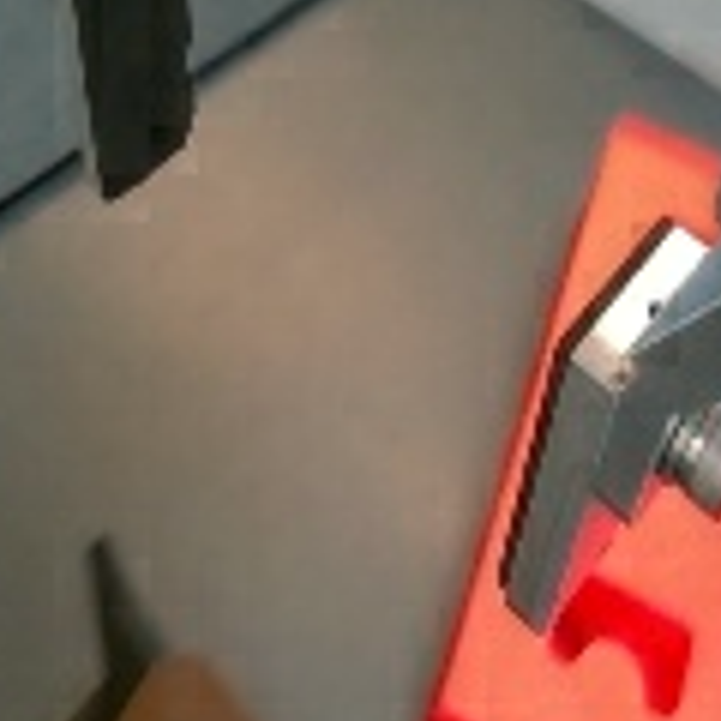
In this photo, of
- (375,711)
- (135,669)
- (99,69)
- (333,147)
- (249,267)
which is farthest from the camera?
(333,147)

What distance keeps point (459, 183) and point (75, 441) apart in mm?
208

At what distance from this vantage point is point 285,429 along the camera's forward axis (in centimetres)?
37.9

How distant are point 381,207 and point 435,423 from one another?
9.4cm

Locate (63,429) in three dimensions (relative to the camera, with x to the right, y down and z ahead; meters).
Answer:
(-0.117, 0.020, 0.362)

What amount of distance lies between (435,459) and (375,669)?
3.02 inches

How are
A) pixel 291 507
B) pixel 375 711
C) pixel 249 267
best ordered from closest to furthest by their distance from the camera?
1. pixel 375 711
2. pixel 291 507
3. pixel 249 267

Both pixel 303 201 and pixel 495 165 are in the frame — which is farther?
pixel 495 165

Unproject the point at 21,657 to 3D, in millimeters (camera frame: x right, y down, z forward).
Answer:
(-119, 78, 314)

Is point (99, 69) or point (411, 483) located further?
point (411, 483)

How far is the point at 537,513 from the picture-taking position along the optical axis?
119mm

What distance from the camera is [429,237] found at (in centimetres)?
44.4

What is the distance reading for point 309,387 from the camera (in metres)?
0.391

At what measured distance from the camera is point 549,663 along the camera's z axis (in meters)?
0.291

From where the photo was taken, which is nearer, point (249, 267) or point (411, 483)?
point (411, 483)

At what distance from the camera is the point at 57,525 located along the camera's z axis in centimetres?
34.1

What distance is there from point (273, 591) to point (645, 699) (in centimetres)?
13.3

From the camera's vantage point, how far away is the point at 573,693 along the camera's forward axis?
28.8 centimetres

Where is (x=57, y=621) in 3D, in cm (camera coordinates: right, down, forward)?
(-10.9, 7.0, 32.3)

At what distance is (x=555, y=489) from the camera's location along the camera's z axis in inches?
4.57

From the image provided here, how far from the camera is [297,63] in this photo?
49.0 centimetres

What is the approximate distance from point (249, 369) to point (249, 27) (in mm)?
160

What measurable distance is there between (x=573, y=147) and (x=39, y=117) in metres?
0.259
